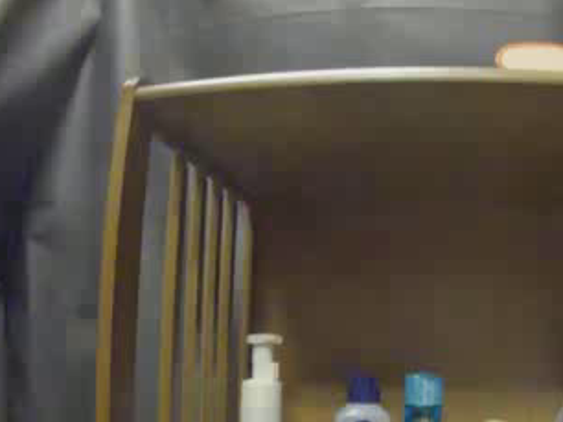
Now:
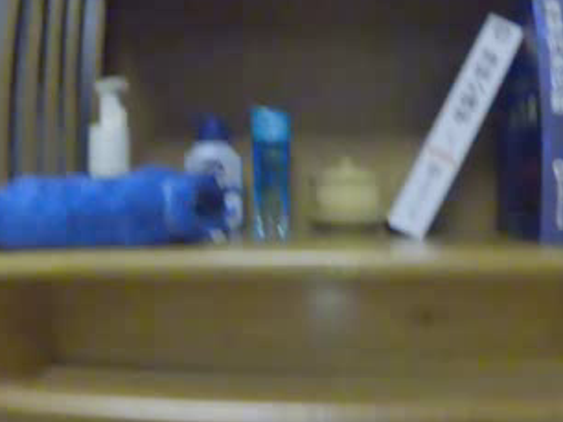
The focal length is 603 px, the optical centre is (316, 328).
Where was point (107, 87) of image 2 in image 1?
[261, 341]
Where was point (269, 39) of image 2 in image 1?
[419, 274]
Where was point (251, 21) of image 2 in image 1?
[401, 252]
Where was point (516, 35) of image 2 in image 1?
out of view
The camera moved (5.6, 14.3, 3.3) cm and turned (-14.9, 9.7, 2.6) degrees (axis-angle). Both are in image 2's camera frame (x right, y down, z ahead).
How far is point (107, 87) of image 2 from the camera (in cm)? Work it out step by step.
In image 1: (261, 341)
Lens distortion: too large to triangulate
Depth ~ 59.6 cm
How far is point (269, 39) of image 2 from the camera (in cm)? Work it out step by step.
In image 1: (419, 274)
Lens distortion: too large to triangulate
Depth ~ 67.6 cm
